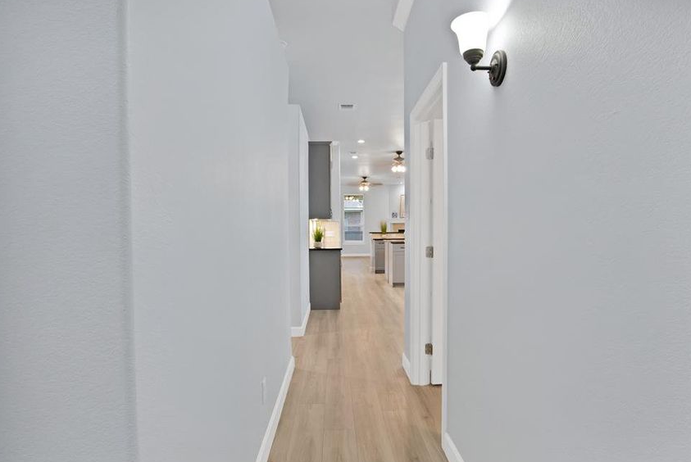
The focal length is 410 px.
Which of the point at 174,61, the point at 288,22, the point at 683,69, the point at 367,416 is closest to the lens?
the point at 683,69

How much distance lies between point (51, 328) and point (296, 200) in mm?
3741

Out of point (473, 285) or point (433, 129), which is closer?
point (473, 285)

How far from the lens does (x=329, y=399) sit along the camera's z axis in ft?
9.52

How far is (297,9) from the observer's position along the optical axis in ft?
9.84

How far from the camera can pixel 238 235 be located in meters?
1.66

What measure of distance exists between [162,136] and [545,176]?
103 centimetres

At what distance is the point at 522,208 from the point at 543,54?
0.46 meters

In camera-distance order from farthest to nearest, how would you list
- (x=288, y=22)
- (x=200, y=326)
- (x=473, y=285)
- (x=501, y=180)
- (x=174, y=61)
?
(x=288, y=22) > (x=473, y=285) > (x=501, y=180) > (x=200, y=326) > (x=174, y=61)

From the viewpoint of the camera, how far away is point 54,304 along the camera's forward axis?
0.78 meters

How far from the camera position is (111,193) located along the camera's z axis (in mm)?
782

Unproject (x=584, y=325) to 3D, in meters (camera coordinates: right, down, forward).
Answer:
(0.59, 0.23, 1.00)

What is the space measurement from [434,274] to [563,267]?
6.48 feet

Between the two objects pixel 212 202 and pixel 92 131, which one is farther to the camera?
pixel 212 202

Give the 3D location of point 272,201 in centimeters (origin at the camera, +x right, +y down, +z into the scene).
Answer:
(-45, -18, 251)

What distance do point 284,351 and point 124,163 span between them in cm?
241

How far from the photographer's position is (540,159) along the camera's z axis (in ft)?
3.95

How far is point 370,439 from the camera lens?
7.75 ft

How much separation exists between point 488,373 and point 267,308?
122 cm

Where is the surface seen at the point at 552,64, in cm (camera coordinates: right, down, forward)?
(57, -46, 113)

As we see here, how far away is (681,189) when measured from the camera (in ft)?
2.40

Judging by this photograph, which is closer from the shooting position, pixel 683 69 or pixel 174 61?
pixel 683 69

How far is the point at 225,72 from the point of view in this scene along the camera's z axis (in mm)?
1460
